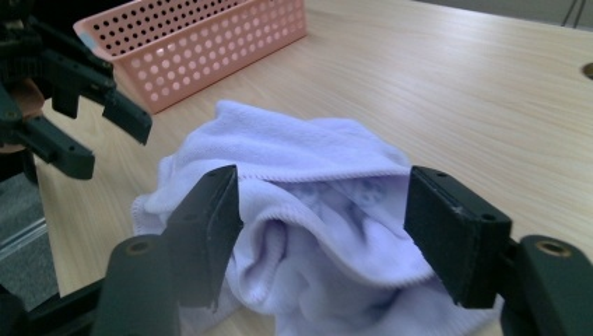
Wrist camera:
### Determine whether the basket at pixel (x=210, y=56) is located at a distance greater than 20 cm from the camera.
yep

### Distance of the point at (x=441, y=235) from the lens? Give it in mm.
About 82 mm.

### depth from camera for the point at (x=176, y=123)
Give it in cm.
36.9 cm from the camera.

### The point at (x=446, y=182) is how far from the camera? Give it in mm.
About 88 mm from the camera.

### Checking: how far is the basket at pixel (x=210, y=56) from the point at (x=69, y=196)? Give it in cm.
roughly 23.0 cm

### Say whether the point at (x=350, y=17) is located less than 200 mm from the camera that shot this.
nope

